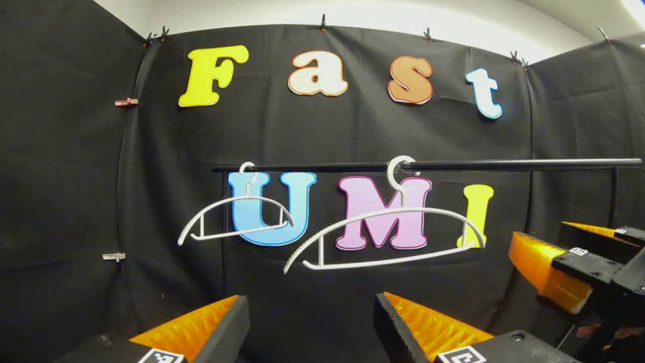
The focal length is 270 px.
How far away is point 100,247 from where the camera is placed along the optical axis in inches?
27.50

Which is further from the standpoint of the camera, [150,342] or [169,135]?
[169,135]

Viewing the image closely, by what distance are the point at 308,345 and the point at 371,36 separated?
1.562 metres

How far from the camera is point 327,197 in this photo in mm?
947

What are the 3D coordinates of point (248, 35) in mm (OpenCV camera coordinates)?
(-329, -756, 996)

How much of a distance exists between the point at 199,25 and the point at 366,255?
4.738ft

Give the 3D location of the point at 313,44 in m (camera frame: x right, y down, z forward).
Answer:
(-0.032, -0.686, 1.020)

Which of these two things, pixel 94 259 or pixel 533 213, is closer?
pixel 94 259

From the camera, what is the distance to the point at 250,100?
3.185 ft

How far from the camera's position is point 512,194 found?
96.0 cm

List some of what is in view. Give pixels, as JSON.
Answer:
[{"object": "black rail", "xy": [524, 164]}]

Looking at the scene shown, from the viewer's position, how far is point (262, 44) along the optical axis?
0.996 meters

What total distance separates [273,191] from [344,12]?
40.77 inches

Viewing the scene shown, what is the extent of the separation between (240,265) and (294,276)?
20.6cm

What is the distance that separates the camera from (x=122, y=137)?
863mm

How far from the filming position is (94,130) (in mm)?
694

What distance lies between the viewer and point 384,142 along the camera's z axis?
991 mm
